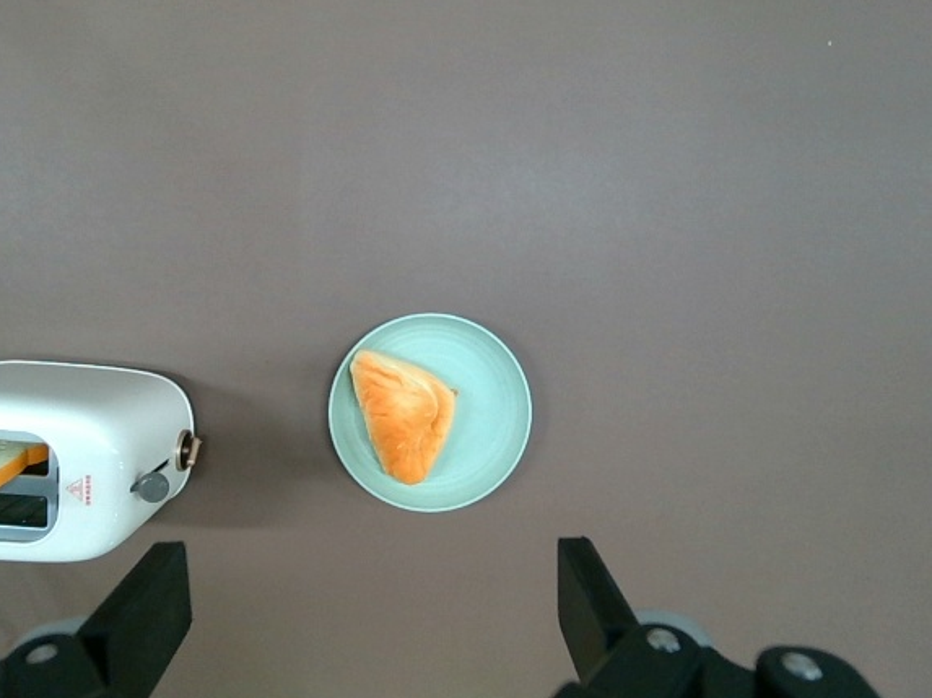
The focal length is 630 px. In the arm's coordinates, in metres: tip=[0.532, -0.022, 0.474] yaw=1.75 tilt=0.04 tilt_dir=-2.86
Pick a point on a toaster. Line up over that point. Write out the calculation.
Toaster: at (116, 425)
Where the gripper would land: (413, 332)
Offset right in the picture ≈ -0.236 m
Offset up in the picture ≈ -0.057 m
Picture right, in the arm's axes = (cos(yaw), sin(yaw)) = (cos(1.75), sin(1.75)) = (-0.178, 0.984)
Picture up, in the arm's axes = (-sin(yaw), cos(yaw)) = (-0.984, -0.178)
Move = offset right × picture right + offset up × picture up = -0.236 × (-0.178, 0.984) + (-0.057) × (-0.984, -0.178) = (0.098, -0.222) m
Goal = tip + move = (0.532, -0.022) + (0.098, -0.222) = (0.630, -0.244) m
Length of the move = √(0.098² + (-0.222)²) = 0.243 m
Already lined up (within 0.02 m)? 0.243 ≥ 0.02, so no
